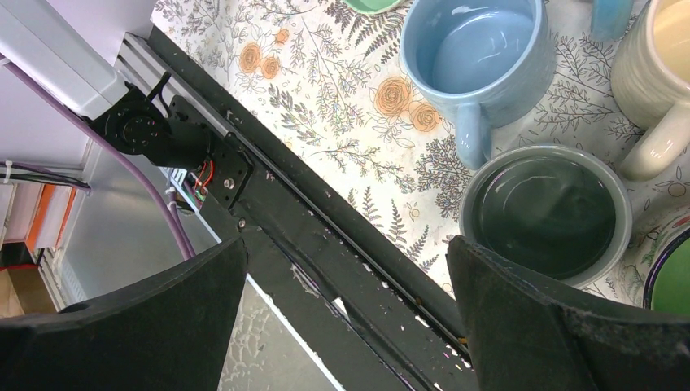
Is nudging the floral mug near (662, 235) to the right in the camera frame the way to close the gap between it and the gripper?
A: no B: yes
A
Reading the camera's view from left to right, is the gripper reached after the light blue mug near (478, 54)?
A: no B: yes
A
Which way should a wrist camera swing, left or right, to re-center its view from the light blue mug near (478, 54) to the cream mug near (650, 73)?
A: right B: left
A
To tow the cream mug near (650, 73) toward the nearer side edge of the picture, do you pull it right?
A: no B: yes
B
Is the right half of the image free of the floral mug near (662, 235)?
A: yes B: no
B
